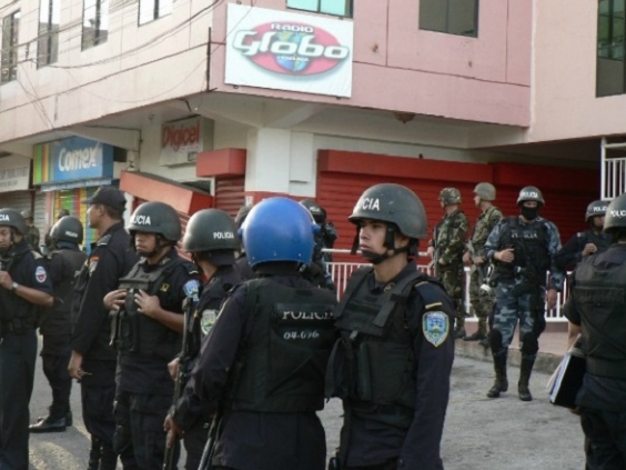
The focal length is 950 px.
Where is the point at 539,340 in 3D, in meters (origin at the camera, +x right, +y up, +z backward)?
(2.90, -1.35, -12.18)

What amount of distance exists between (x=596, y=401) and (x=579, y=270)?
2.28 feet

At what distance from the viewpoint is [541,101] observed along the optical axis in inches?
630

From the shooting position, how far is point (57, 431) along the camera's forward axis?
8.35 meters

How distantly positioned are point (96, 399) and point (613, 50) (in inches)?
456

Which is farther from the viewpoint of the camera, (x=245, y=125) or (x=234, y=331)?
(x=245, y=125)

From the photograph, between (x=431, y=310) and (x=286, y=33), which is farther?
(x=286, y=33)

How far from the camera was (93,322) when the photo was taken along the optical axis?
602cm

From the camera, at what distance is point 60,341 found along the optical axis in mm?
8559

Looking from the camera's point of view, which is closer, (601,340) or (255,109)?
(601,340)

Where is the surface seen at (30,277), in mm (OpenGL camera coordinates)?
(-2022, -302, -6759)

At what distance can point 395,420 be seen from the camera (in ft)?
11.8

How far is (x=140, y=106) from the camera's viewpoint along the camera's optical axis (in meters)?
15.2

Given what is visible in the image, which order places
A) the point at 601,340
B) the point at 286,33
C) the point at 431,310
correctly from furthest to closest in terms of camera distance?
the point at 286,33 > the point at 601,340 > the point at 431,310

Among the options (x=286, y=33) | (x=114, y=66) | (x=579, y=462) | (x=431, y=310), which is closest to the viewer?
(x=431, y=310)

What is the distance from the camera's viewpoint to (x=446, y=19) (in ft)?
51.2

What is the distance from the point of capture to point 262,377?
375 centimetres

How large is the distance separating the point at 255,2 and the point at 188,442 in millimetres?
9923

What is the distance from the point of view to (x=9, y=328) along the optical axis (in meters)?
6.65

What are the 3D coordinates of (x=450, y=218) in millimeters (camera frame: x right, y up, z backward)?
(1646, 200, -11406)

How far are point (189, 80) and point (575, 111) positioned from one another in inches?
247

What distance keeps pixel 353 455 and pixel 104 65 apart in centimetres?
1413

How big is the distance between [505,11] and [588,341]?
479 inches
